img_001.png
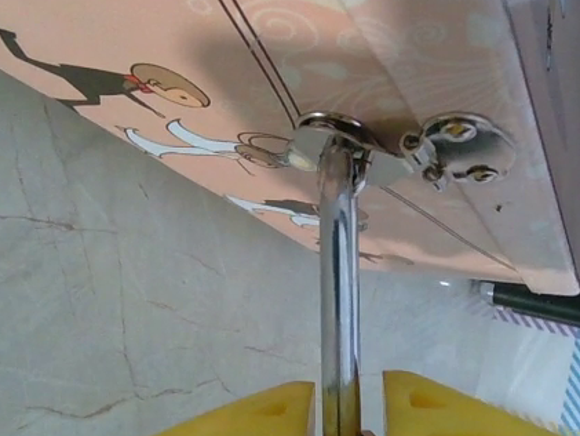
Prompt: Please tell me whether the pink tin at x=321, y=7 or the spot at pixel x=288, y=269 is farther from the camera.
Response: the spot at pixel x=288, y=269

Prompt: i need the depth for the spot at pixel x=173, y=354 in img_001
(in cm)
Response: 17.3 centimeters

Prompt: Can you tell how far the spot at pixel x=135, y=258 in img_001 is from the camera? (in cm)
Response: 15.6 centimeters

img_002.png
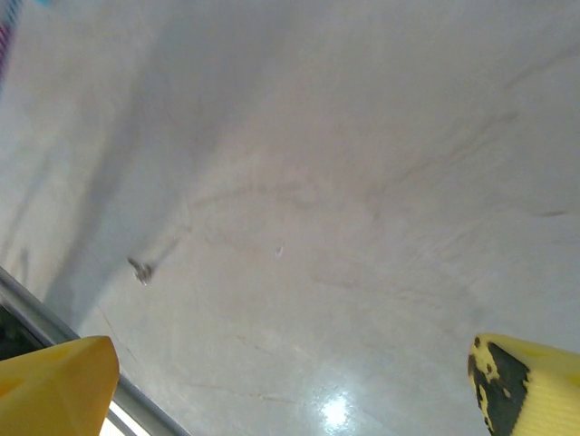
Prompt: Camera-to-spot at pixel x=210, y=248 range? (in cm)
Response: 28.3 centimeters

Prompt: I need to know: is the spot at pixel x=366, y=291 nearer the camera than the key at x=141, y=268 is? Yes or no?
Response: yes

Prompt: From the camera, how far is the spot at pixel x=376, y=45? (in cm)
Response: 22.8 centimeters

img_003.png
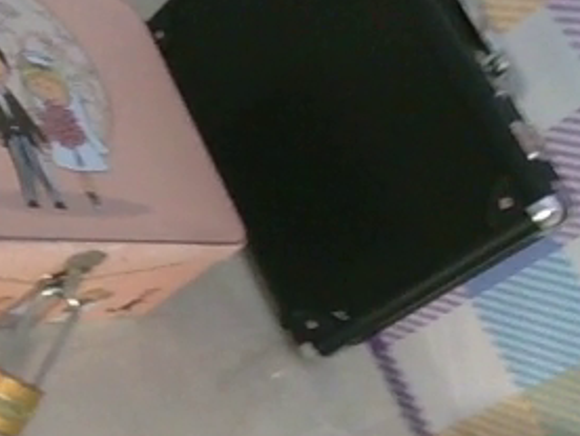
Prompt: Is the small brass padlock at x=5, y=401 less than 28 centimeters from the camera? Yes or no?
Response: no

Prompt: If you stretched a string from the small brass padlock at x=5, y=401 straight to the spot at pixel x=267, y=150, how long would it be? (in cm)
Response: 29.5 centimeters

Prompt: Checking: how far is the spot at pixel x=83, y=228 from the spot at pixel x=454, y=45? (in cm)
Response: 28.0 centimeters

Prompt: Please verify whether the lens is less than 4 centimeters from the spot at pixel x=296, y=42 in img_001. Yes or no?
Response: no

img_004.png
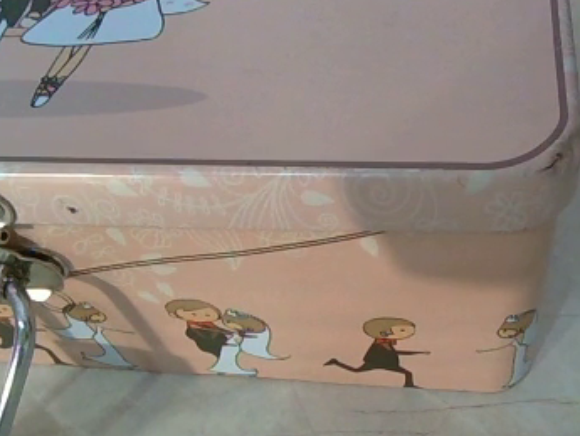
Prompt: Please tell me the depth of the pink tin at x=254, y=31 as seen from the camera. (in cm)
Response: 15.2 centimeters

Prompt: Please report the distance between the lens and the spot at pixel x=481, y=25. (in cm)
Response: 13.7 centimeters

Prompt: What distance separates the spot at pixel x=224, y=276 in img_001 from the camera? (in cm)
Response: 18.8 centimeters

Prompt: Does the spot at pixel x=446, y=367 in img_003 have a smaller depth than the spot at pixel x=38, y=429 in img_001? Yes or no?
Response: no

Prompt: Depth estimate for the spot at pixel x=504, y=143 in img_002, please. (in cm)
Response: 18.7 centimeters

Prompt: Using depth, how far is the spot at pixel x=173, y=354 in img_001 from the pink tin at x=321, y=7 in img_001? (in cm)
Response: 13.7 centimeters

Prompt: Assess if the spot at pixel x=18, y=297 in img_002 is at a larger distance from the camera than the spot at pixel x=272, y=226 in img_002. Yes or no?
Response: yes

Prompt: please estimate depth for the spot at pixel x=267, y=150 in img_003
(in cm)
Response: 60.0 centimeters

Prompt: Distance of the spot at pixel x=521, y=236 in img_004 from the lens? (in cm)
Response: 12.2 centimeters

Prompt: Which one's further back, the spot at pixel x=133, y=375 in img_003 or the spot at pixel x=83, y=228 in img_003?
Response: the spot at pixel x=133, y=375 in img_003

